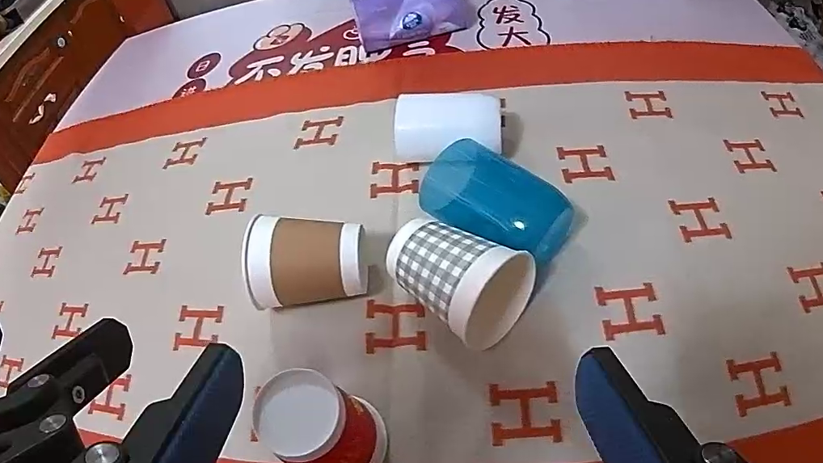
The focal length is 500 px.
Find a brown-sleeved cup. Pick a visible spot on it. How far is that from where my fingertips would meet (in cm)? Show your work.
Where the fingertips would meet: at (412, 364), depth: about 12.9 cm
Brown-sleeved cup: at (295, 261), depth: about 35.8 cm
Forward = object depth - fingertip depth = 35.8 - 12.9 = 22.9 cm
Right of the fingertips: about -8.4 cm
Down from the fingertips: about -1.2 cm
Straight-line distance = sqrt(forward^2 + right^2 + down^2) = sqrt(22.9^2 + (-8.4)^2 + (-1.2)^2) = 24.4 cm
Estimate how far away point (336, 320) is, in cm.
38.5
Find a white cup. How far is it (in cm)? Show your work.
Pixel: (429, 123)
Edges: (393, 128), (500, 126)
Apparent size = sqrt((500 - 393)^2 + (128 - 126)^2) = 107 px
True size: about 9.4 cm
Depth = focal length * true size / apparent size = 500 * 9.4 / 107 = 43.9 cm
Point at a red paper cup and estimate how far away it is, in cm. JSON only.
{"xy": [327, 433], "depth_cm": 25.3}
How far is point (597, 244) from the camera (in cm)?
38.4
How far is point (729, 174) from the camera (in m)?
0.400
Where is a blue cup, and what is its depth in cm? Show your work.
Pixel: (474, 188)
Edges: (430, 166), (565, 239)
Apparent size = sqrt((565 - 430)^2 + (239 - 166)^2) = 153 px
True size: about 11.8 cm
Depth = focal length * true size / apparent size = 500 * 11.8 / 153 = 38.6 cm
